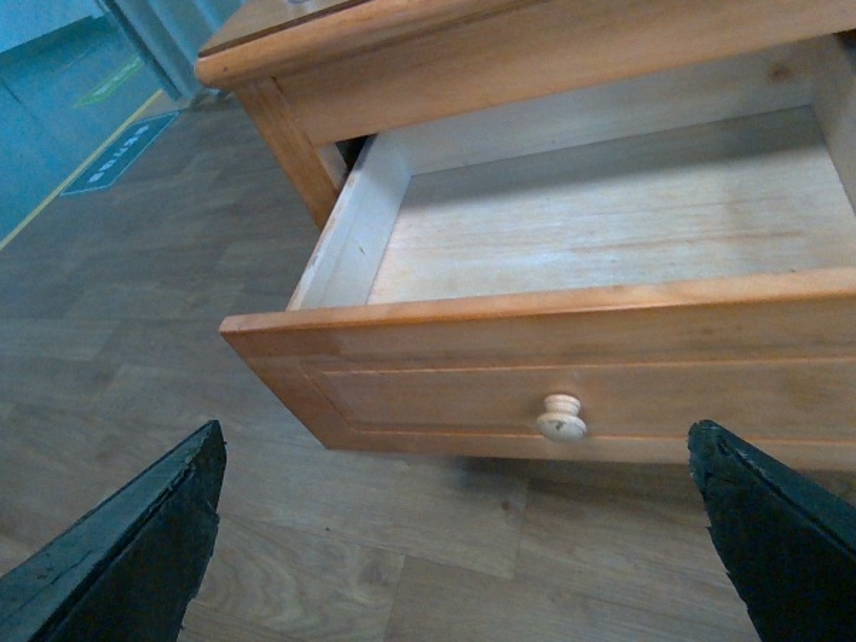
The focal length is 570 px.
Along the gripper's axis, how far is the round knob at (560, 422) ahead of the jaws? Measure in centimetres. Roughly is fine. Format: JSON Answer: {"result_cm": 14}
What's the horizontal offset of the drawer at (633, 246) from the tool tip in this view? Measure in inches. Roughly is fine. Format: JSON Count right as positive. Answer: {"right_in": 6}
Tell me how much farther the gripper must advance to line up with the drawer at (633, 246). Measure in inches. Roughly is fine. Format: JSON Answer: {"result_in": 11}
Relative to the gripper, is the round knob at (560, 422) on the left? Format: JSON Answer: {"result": false}
